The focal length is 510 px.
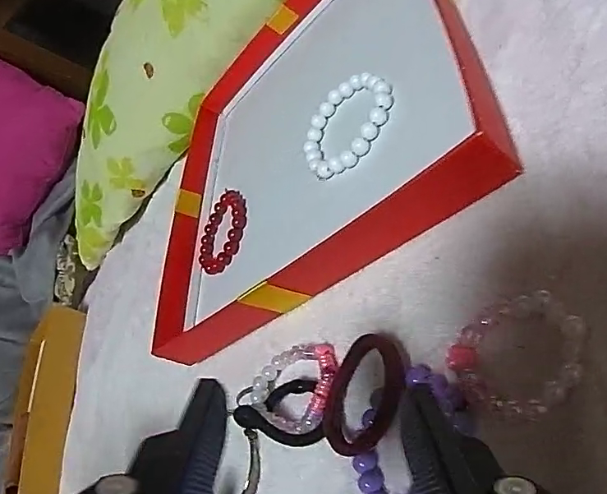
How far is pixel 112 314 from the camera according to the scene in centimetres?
58.1

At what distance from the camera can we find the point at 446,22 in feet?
0.686

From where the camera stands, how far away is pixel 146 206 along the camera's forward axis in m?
0.652

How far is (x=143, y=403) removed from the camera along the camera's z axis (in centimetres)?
40.7

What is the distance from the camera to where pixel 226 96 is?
1.558 feet

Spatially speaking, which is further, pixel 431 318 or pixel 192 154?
pixel 192 154

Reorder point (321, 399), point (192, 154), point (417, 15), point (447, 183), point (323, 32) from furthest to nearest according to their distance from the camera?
point (192, 154) → point (323, 32) → point (417, 15) → point (321, 399) → point (447, 183)

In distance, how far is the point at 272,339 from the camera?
0.914 feet

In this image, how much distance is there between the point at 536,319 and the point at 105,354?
1.664 ft

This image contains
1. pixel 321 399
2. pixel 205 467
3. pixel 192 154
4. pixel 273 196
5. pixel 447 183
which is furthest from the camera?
pixel 192 154

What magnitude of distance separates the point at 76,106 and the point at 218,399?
921mm

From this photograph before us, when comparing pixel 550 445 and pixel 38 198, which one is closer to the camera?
pixel 550 445

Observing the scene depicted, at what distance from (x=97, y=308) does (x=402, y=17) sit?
575 mm

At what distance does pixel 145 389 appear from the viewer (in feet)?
1.364

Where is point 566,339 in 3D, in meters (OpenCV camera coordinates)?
(0.083, 0.029, 0.143)

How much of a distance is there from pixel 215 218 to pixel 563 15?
287mm

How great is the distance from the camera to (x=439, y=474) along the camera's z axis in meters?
0.083

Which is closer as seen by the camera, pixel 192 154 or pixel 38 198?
pixel 192 154

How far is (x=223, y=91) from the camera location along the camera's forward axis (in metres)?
0.470

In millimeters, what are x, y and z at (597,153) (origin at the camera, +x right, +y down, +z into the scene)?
(106, -34, 158)

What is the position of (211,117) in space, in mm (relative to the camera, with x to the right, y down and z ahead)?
(-91, -129, 484)

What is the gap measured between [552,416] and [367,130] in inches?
6.77

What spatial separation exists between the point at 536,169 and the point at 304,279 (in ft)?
0.391
